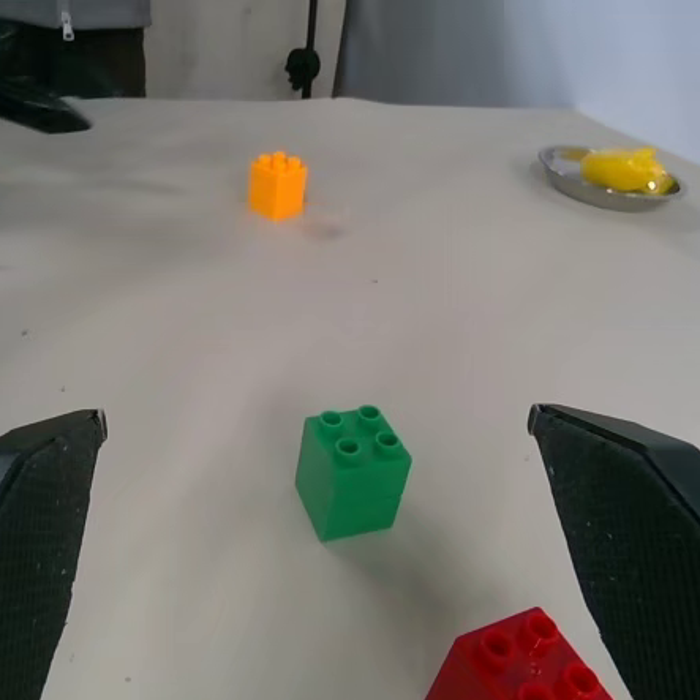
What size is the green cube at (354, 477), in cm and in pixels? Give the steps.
True size: about 4.9 cm
Opposite edges: (341, 411), (365, 533)
Size in pixels = sqrt((365 - 341)^2 + (533 - 411)^2) = 124 px
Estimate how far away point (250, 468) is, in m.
0.26
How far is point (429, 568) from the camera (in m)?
0.23
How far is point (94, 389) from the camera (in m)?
0.30
